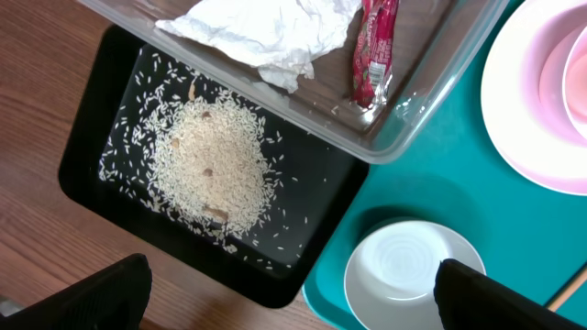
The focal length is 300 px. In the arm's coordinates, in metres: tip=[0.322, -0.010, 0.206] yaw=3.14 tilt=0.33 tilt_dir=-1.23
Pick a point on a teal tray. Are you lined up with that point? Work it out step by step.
Teal tray: at (451, 184)
Where the gripper would land: (319, 165)
Error right in the picture ≈ 0.129 m
Error up in the picture ≈ -0.015 m
Picture right, in the arm's axes = (cos(yaw), sin(yaw)) = (cos(3.14), sin(3.14)) = (-1.000, 0.002)
Picture up, in the arm's axes = (-sin(yaw), cos(yaw)) = (-0.002, -1.000)
Move = error right * picture right + error up * picture up = 0.129 * (-1.000, 0.002) + (-0.015) * (-0.002, -1.000) = (-0.129, 0.015) m
New position = tip + move = (0.322, -0.010) + (-0.129, 0.015) = (0.193, 0.005) m
Length of the move = sqrt((-0.129)^2 + 0.015^2) = 0.130 m
Lined up (within 0.02 m)? 0.130 >= 0.02, so no
